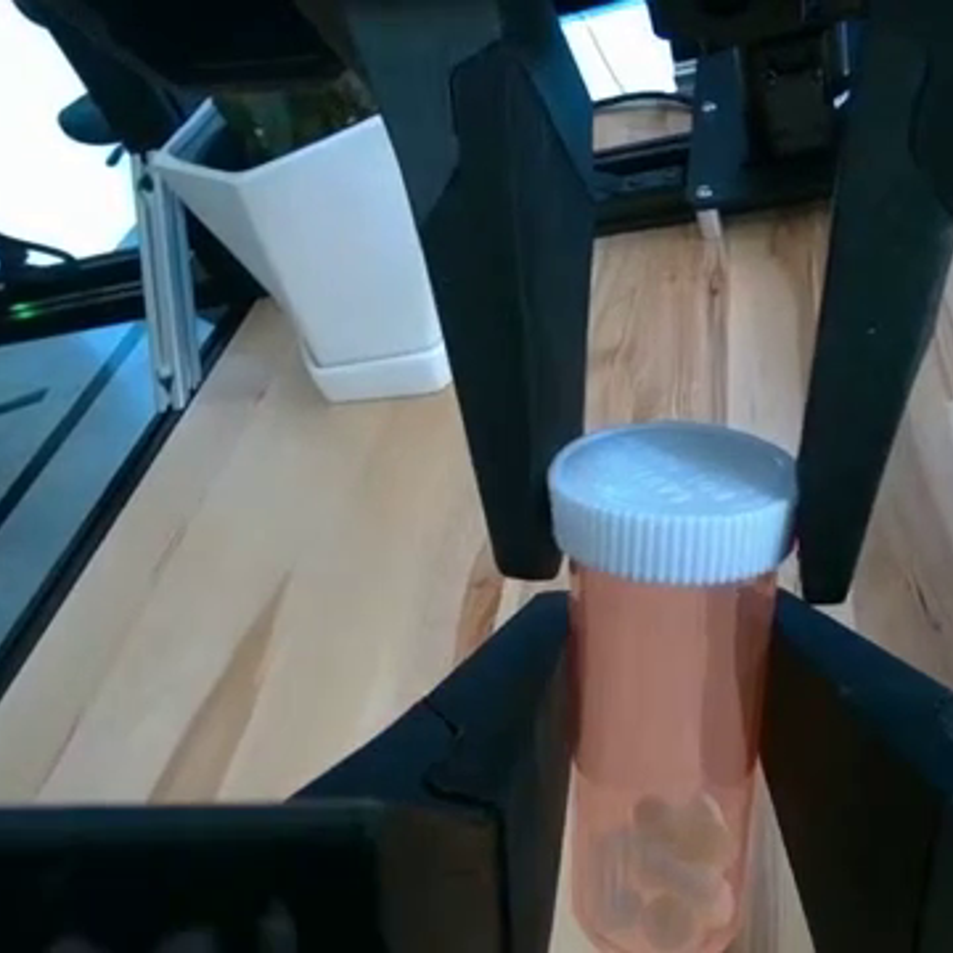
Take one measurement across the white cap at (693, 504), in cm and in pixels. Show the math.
Real span ≈ 2.5 cm
Opposite edges: (551, 504), (795, 504)
Span in the image = 795 - 551 = 244 px
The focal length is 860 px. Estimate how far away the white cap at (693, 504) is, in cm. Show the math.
Depth = focal length × real span / span in the image = 860 × 2.5 / 244 = 8.8 cm
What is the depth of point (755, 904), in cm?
23.8
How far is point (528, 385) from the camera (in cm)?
10.4
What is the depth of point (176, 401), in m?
0.505
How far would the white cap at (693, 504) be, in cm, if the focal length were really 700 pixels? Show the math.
Depth = focal length × real span / span in the image = 700 × 2.5 / 244 = 7.2 cm
